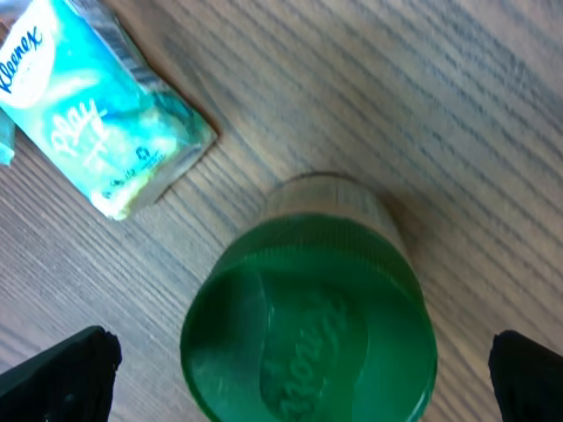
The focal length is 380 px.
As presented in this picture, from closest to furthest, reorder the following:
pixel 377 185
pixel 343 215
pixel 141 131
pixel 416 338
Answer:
pixel 416 338, pixel 343 215, pixel 141 131, pixel 377 185

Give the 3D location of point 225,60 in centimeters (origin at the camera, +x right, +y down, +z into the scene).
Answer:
(-2.3, -6.2, 15.9)

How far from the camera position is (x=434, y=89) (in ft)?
0.487

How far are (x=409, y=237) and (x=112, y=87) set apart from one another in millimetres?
132

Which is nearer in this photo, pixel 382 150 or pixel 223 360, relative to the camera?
pixel 223 360

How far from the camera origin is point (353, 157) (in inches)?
6.34

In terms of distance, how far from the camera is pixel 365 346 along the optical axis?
8.9 centimetres

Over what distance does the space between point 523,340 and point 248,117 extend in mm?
128

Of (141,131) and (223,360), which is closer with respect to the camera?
(223,360)

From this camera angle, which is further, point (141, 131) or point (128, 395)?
point (128, 395)

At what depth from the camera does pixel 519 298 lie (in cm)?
16.6

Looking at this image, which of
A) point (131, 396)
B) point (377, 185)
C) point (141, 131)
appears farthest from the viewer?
point (131, 396)

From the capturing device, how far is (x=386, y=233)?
4.89 inches

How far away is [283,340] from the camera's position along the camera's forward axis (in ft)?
0.302

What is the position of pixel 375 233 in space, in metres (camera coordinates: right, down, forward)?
(0.027, 0.007, 0.107)

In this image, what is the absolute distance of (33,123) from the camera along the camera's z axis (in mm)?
147

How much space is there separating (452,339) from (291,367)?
0.117m

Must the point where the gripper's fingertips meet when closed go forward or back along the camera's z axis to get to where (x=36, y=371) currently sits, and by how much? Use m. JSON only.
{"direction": "back", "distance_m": 0.022}

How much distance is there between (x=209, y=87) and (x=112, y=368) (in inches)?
4.48

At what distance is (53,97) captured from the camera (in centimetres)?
14.0

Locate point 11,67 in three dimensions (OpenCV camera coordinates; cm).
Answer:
(-9.7, -5.2, 14.4)

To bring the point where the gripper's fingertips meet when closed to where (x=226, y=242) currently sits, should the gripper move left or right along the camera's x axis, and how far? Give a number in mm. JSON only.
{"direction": "left", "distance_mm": 32}

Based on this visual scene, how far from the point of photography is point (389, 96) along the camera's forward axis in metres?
0.152

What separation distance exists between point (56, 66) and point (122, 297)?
4.42 inches

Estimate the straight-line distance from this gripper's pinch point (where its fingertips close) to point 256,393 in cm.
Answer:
1.8

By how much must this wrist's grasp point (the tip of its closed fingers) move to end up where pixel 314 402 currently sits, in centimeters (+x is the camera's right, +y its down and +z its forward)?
(0.1, 1.4, 0.0)

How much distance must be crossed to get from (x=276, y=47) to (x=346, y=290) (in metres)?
0.109
